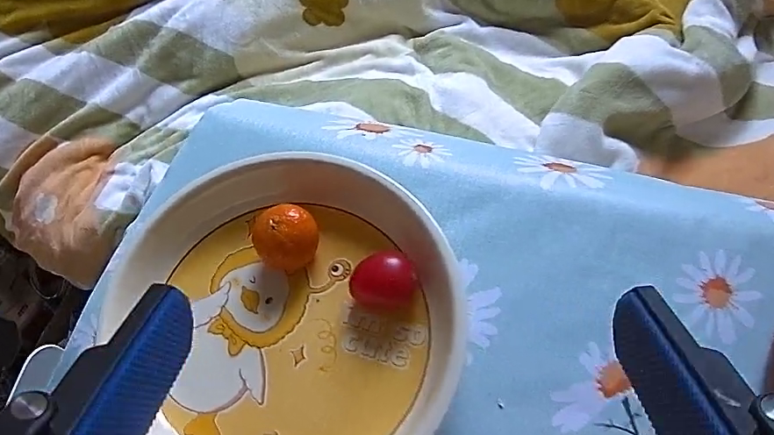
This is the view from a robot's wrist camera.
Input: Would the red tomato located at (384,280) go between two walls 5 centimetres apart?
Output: yep
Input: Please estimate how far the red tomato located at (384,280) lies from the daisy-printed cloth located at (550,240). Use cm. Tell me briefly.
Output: ~10 centimetres
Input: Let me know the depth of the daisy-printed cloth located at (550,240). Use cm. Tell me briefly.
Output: It's about 29 centimetres away.
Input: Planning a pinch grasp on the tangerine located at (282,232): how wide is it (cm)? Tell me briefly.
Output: 4 centimetres, roughly.
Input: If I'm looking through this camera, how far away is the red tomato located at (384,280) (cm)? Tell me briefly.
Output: The depth is 26 centimetres.
